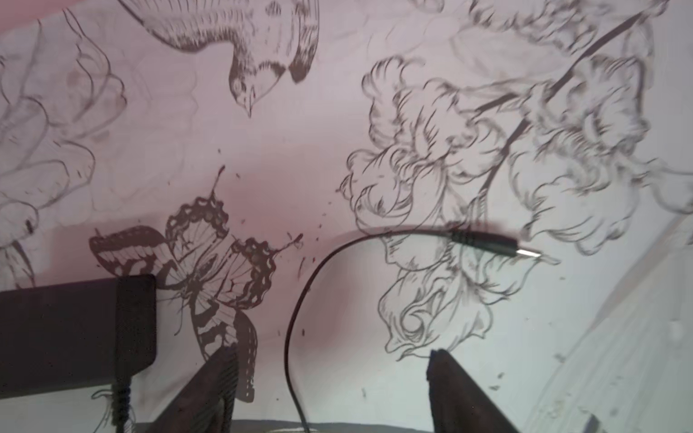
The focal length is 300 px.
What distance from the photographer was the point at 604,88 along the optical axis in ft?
0.506

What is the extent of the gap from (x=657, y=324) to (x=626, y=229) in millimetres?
38

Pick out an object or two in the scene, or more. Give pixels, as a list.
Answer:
- thin black cable [287, 345]

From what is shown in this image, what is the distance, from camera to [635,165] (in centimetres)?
15.0

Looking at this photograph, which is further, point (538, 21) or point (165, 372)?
point (538, 21)

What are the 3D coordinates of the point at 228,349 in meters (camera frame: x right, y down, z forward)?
(-0.037, 0.038, 0.095)

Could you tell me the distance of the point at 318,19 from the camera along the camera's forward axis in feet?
0.493

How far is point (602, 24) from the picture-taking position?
15.9 centimetres

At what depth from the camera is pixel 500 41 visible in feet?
0.507

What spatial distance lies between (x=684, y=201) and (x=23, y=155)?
0.307m

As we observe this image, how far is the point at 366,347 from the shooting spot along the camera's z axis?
133mm

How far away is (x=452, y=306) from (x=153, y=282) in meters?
0.128

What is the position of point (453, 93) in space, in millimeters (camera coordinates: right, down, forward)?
(52, -57, 149)

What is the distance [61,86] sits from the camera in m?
0.139

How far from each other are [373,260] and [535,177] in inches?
3.32

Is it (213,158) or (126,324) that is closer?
(126,324)

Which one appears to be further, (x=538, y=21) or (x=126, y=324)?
(x=538, y=21)

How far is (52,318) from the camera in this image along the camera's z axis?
0.341 ft
